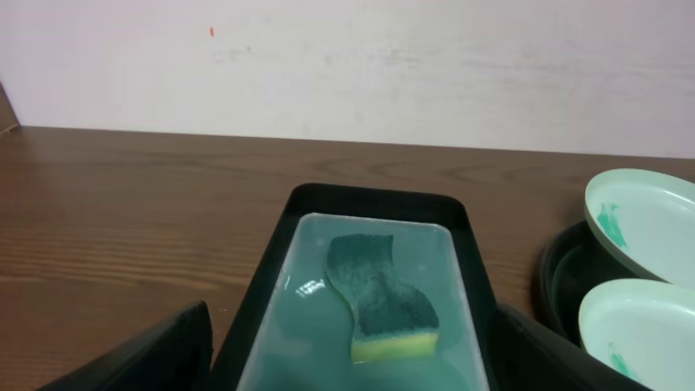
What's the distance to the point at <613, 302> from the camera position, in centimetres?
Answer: 30.3
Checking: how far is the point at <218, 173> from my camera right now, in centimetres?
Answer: 49.8
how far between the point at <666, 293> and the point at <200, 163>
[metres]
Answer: 0.561
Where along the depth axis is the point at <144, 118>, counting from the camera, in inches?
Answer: 23.4
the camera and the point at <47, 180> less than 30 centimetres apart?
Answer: No.
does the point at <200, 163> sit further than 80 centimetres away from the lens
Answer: No.
